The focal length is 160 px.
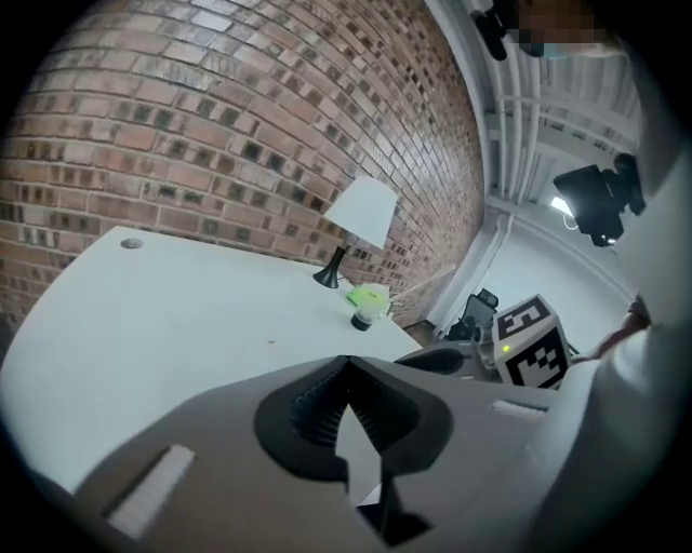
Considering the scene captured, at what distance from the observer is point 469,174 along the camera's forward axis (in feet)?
3.946

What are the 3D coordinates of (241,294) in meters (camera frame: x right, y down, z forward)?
(-0.207, 0.038, 0.296)

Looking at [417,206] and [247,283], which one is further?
[417,206]

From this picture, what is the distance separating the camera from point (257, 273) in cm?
39.2

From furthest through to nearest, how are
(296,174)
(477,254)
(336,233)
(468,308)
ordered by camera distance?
(477,254) → (468,308) → (336,233) → (296,174)

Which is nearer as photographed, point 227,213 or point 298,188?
point 227,213

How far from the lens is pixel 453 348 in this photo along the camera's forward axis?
17.4cm

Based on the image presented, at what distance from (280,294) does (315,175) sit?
1.314 ft

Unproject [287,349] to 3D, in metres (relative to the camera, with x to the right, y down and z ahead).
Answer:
(-0.092, 0.118, 0.239)

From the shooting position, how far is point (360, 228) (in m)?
0.421

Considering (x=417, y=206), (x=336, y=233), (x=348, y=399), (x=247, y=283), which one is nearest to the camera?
(x=348, y=399)

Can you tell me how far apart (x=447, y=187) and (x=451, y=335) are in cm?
177.2

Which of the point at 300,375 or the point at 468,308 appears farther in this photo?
the point at 468,308

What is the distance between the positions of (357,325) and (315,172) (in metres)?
0.492

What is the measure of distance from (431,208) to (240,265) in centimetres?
121.1

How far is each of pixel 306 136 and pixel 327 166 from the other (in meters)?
0.121

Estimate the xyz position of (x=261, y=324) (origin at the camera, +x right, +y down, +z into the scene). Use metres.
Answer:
(-0.143, 0.084, 0.256)

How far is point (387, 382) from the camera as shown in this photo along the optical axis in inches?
2.71

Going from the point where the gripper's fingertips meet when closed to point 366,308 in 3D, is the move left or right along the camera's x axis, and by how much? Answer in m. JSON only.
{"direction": "right", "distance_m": 0.043}

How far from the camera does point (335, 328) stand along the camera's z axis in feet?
1.155

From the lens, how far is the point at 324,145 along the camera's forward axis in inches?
17.60

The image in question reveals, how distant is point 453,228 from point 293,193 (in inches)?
68.18

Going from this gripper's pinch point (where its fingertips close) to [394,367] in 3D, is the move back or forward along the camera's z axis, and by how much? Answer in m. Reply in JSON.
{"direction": "back", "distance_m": 0.022}

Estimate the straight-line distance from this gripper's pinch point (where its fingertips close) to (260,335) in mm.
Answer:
195

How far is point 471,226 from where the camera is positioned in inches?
81.44

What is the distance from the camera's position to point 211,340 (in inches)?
7.00

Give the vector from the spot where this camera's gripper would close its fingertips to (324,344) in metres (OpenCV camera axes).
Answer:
(-0.045, 0.076, 0.183)
